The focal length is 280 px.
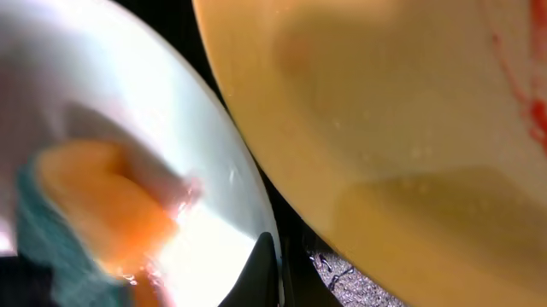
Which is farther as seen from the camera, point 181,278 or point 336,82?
point 181,278

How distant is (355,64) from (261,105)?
0.028 metres

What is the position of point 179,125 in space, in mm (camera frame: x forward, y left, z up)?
(103, 34, 10)

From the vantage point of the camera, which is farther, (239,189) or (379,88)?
(239,189)

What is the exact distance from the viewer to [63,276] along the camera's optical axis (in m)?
0.100

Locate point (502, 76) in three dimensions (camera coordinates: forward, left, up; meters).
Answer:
(0.070, -0.059, 0.019)

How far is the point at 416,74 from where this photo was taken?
0.074 meters

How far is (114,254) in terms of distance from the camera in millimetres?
90

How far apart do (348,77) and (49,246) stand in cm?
11.4

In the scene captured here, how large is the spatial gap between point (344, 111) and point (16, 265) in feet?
0.418

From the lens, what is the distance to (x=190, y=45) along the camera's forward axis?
0.095 m

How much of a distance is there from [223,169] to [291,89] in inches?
1.55

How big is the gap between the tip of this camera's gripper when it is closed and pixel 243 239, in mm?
16

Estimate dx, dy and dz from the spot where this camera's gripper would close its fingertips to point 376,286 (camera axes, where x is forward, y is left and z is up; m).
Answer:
(0.000, -0.037, -0.011)

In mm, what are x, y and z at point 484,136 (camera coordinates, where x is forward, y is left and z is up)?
(73, -57, 4)

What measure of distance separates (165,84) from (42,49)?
0.061 metres

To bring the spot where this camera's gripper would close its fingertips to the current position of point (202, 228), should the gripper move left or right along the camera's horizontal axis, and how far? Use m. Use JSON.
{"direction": "left", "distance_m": 0.028}

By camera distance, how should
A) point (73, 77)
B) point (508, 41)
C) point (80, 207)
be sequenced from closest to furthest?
point (508, 41) < point (80, 207) < point (73, 77)

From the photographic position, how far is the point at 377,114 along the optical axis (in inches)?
3.05

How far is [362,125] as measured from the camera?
79 mm

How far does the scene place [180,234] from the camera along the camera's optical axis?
0.387 ft

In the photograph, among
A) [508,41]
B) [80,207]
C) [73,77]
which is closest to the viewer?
[508,41]

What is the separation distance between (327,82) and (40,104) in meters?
0.127

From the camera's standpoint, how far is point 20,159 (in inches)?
5.21

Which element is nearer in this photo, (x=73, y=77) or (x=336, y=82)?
(x=336, y=82)

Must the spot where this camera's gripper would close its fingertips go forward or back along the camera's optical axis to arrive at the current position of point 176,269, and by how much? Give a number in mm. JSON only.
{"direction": "forward", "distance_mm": 29}

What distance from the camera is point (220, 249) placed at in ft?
0.367
